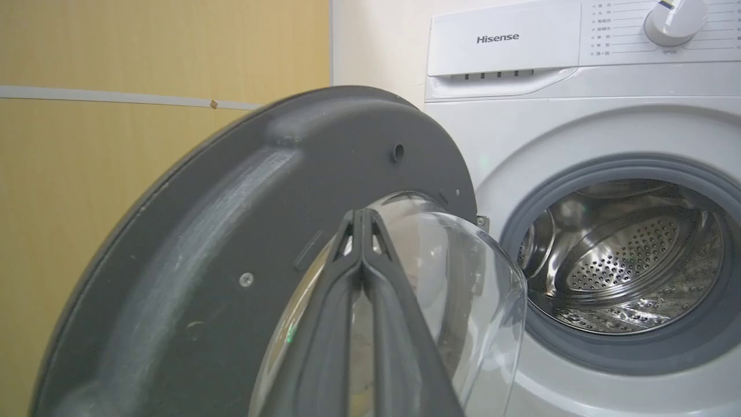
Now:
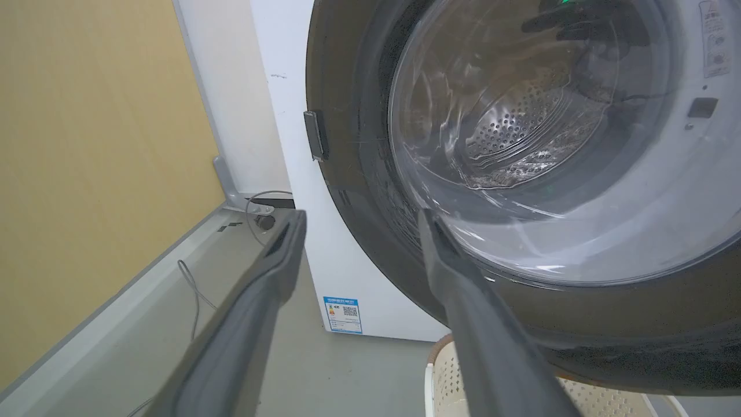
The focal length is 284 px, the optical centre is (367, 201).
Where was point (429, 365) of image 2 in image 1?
out of view
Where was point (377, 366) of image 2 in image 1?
out of view
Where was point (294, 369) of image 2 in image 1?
out of view
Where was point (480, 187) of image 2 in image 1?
[574, 325]
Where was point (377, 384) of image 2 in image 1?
out of view
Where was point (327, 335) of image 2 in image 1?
out of view
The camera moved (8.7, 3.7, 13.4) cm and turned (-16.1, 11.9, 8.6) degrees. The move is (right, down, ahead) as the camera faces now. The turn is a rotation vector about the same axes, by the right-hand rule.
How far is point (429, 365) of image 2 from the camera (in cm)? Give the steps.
Match in image 1: out of view, so can't triangulate
Depth ≈ 40.0 cm
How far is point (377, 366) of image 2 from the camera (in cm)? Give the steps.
Match in image 1: out of view, so can't triangulate
Depth ≈ 56.7 cm
